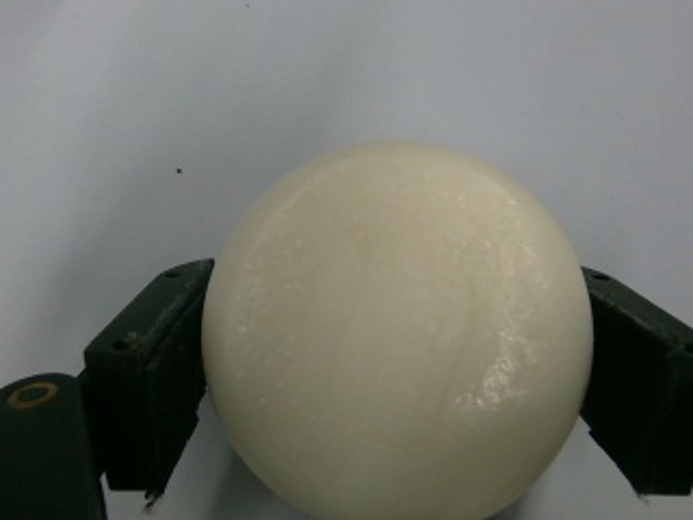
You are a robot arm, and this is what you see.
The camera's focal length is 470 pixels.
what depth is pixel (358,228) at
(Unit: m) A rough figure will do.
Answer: 0.07 m.
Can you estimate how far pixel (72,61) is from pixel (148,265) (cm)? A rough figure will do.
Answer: 6 cm.
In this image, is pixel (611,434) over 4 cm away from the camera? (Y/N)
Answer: Y.
